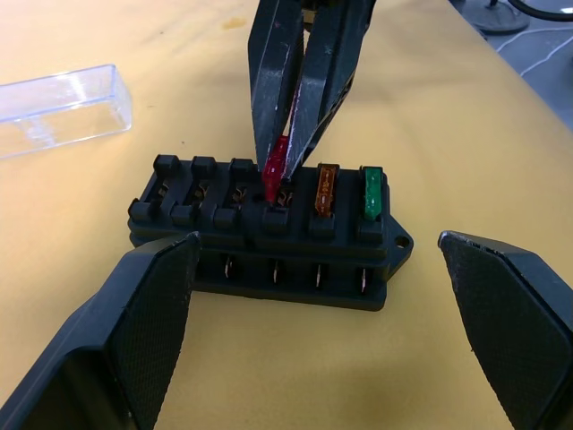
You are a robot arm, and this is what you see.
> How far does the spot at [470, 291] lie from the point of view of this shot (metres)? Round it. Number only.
0.09
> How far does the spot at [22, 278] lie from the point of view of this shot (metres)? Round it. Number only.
0.15
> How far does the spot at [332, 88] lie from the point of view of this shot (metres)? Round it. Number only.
0.11
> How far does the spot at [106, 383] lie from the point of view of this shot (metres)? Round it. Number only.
0.06
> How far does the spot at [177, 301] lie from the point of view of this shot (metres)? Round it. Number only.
0.08
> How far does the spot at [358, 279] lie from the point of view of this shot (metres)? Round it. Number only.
0.12
